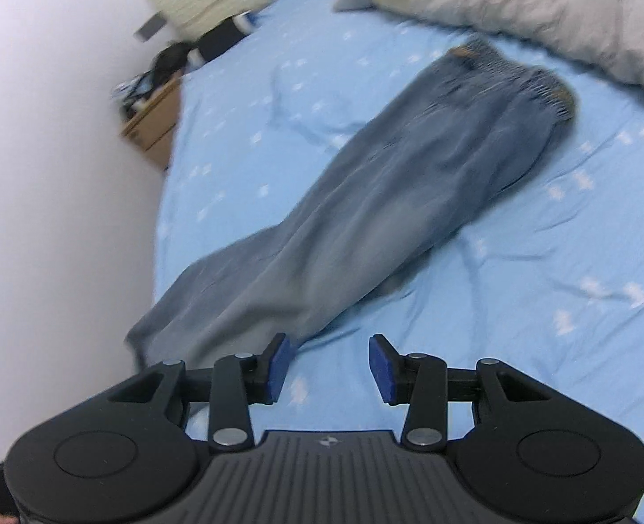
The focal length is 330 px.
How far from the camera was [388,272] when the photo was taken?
13.08 inches

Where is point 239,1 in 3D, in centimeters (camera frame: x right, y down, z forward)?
(-38.1, -115.9, 109.0)

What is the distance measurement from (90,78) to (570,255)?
182.2 cm

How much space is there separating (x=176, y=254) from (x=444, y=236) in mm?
499

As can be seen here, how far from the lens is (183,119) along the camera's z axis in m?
0.920

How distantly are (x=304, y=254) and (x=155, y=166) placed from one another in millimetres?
1385

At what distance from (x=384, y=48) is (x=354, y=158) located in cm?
33.4

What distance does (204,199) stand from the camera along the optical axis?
24.81 inches

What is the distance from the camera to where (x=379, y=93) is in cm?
50.8

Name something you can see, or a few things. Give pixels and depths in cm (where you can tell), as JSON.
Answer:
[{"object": "light blue star-print sheet", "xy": [554, 236], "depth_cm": 27.9}, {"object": "grey quilt", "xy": [554, 14]}]

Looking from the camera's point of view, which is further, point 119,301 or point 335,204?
point 119,301

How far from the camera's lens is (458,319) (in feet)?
0.992

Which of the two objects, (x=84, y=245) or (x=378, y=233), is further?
(x=84, y=245)

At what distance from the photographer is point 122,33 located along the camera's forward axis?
3.637 feet

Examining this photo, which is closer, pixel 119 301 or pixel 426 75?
pixel 426 75

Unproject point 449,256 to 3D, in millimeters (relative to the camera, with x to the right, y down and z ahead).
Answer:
(136, -6, 334)

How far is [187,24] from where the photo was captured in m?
1.122

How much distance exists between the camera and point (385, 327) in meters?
0.338
